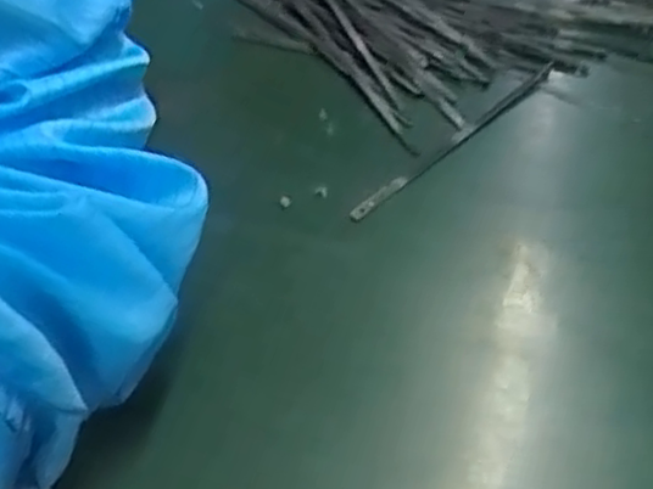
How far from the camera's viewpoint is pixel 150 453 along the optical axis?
24.0 centimetres

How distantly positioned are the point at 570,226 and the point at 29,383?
0.199 meters

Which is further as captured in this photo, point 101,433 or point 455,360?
point 455,360

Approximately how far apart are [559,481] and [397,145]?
0.528 ft

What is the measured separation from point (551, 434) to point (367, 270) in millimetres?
86

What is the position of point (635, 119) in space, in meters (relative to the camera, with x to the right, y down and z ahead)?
(0.131, -0.053, 0.367)

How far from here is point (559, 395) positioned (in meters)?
0.249

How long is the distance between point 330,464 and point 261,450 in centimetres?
2.0

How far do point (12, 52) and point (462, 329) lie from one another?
0.156 m

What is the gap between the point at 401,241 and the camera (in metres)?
0.305

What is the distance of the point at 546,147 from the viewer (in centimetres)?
35.6

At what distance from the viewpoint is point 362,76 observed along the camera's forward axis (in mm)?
386

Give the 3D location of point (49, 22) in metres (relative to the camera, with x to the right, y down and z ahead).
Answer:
(-0.081, -0.065, 0.263)

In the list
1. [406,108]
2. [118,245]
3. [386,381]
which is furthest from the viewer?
[406,108]

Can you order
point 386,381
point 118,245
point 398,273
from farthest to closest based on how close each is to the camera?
point 398,273 > point 386,381 > point 118,245

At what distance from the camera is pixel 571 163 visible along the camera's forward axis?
35.7cm

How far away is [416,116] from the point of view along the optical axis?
369 millimetres

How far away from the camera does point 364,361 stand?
0.890 feet

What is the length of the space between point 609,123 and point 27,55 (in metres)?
0.235

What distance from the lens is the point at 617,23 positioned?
0.416 metres

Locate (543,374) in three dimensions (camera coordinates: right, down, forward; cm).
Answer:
(6.4, 3.8, 25.6)

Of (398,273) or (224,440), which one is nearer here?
(224,440)

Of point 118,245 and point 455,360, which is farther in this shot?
point 455,360
